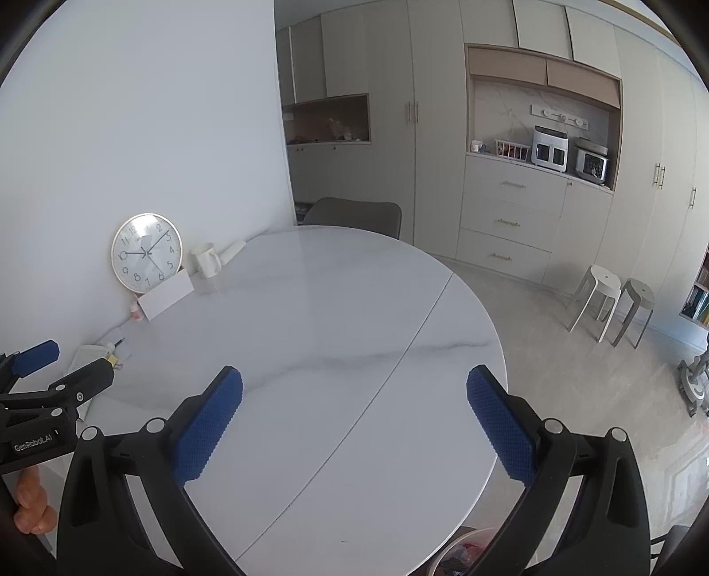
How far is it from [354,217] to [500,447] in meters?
1.039

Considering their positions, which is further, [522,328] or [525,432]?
[522,328]

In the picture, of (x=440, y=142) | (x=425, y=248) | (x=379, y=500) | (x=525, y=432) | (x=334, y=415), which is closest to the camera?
(x=525, y=432)

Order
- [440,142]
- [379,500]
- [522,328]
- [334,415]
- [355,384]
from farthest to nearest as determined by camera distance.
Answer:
[440,142], [522,328], [355,384], [334,415], [379,500]

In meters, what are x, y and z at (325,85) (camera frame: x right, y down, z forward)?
(-0.246, -1.881, 1.957)

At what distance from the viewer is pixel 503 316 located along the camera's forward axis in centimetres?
163.4

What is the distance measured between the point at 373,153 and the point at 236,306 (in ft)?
6.335

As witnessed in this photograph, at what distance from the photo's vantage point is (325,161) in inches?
93.11

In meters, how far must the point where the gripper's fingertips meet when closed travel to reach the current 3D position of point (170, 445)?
0.091

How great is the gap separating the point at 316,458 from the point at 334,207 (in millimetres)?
976

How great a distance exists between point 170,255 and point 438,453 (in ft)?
2.803

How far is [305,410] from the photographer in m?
0.399

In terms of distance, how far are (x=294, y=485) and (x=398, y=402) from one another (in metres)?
0.205

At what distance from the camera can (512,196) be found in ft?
5.396

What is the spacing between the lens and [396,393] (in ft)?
1.378

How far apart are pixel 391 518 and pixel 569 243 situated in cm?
210.7

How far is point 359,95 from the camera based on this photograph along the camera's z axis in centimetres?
185.1

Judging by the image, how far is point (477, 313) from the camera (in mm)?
572

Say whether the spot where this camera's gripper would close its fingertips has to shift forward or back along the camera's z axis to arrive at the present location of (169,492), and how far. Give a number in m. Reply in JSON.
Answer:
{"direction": "back", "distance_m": 0.089}

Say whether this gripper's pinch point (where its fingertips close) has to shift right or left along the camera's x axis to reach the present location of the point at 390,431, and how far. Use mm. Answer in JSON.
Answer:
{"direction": "right", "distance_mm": 54}

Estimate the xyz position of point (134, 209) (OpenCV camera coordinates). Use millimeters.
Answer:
(-653, -249, 598)

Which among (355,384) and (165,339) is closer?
(355,384)

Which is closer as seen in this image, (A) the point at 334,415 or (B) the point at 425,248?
(A) the point at 334,415

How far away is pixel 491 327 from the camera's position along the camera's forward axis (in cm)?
53.0

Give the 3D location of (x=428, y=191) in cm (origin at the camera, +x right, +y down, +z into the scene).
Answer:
(59.4, -79.9, 200.4)

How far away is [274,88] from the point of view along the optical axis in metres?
0.894

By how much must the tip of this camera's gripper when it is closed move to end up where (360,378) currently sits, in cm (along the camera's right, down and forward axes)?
(1.2, 11.0, 32.2)
